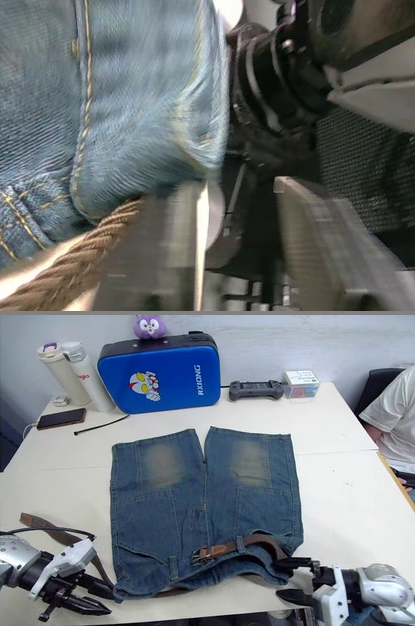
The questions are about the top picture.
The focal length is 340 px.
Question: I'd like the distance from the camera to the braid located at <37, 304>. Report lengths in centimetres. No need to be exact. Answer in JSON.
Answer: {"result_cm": 7}

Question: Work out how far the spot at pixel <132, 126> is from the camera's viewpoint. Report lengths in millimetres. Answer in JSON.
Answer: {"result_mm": 99}

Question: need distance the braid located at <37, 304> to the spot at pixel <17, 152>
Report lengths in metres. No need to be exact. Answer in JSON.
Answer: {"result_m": 0.04}

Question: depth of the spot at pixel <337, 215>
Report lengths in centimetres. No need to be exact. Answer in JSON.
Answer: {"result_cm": 7}

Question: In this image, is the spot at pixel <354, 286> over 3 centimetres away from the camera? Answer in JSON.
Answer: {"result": true}

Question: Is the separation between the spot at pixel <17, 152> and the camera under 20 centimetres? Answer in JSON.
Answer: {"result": true}

